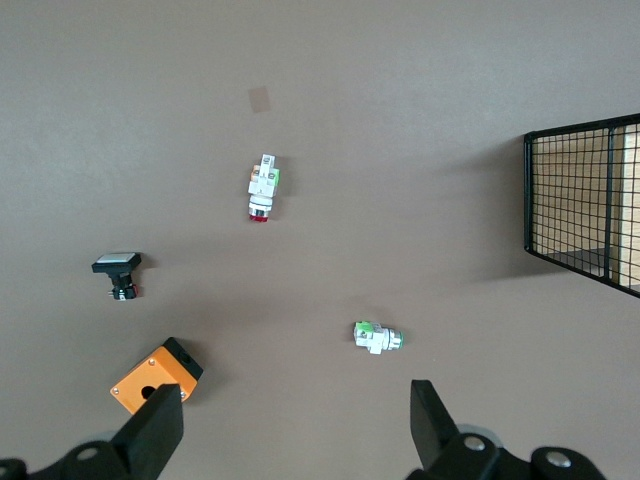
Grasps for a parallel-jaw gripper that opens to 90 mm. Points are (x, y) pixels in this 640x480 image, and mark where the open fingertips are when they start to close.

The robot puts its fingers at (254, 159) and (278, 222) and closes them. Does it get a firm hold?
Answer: Yes

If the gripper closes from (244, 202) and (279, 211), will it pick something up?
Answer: Yes

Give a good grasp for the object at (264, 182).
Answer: [[245, 182], [284, 192]]

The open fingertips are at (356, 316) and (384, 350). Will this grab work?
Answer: Yes

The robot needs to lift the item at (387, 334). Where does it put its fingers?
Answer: [[362, 350], [393, 318]]

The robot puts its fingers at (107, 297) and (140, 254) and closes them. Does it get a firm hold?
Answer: No

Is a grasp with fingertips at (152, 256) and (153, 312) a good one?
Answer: No

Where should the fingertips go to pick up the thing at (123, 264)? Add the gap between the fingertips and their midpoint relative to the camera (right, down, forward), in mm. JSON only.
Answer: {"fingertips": [[123, 247], [124, 303]], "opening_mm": 80, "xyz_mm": [-269, 42, 521]}

